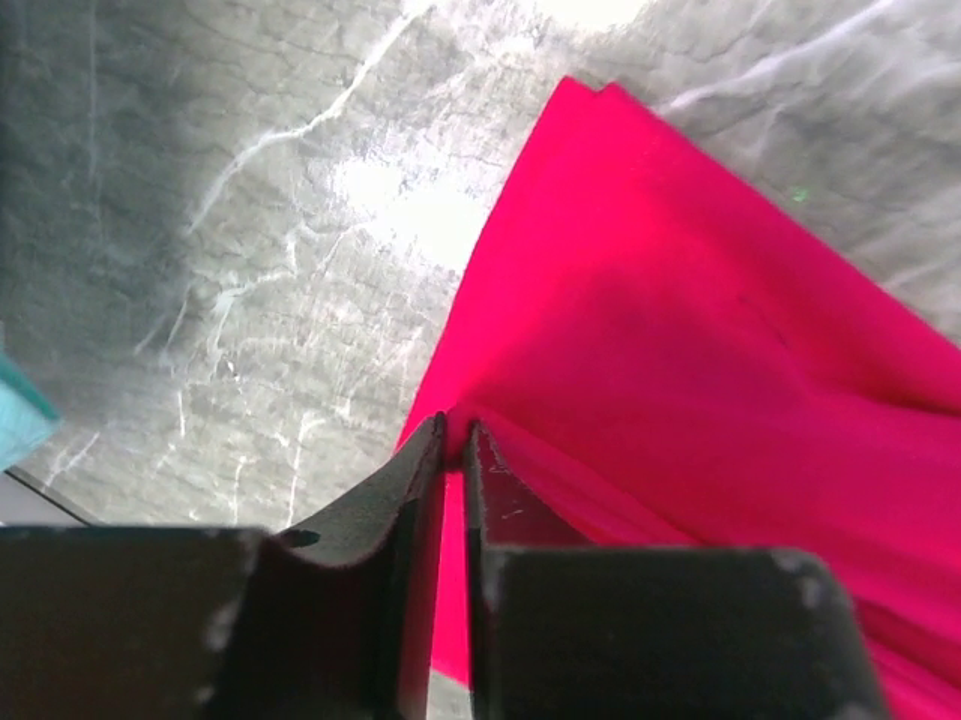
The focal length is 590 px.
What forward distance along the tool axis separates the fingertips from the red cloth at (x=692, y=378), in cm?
Something like 1.0 centimetres.
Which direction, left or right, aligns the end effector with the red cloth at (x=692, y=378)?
For the red cloth at (x=692, y=378), it's right.
